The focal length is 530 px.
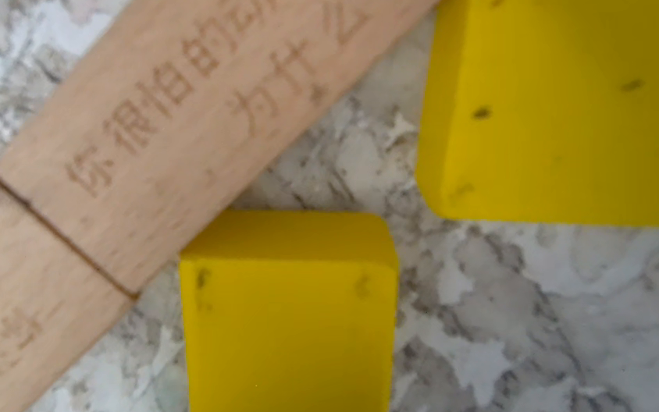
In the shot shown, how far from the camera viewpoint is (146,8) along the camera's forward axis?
58 mm

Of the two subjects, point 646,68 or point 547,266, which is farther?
point 547,266

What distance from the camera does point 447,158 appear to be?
0.071 meters

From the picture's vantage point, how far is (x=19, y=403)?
0.246 feet

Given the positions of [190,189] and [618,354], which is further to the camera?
[618,354]

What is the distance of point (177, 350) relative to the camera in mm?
91

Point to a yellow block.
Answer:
(285, 337)

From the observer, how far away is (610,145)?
0.073 metres

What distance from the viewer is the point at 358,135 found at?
0.268 feet

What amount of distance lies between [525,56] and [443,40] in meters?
0.011

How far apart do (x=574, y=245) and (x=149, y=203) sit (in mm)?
69

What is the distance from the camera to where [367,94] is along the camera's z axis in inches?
3.13

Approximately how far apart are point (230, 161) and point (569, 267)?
61 millimetres

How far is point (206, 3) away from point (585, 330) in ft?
0.273

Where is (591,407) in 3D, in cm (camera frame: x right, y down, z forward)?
(4.8, 3.5, 10.7)

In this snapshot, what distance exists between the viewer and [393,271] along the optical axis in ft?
0.230

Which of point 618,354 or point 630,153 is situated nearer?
point 630,153

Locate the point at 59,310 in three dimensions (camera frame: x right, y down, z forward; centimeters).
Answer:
(-3.8, 1.3, 7.0)
